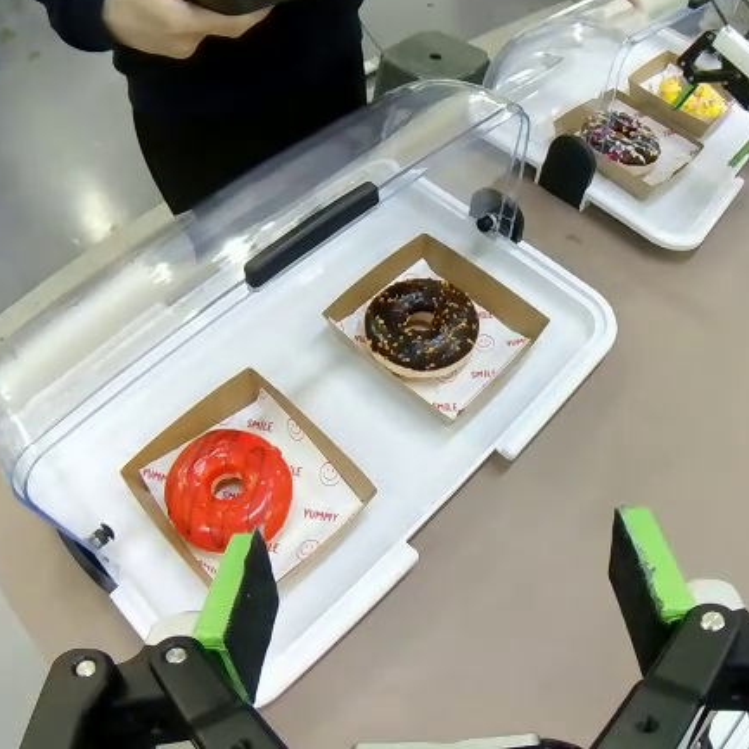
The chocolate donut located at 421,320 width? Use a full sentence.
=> Side to side, the width of the chocolate donut located at 421,320 is about 90mm.
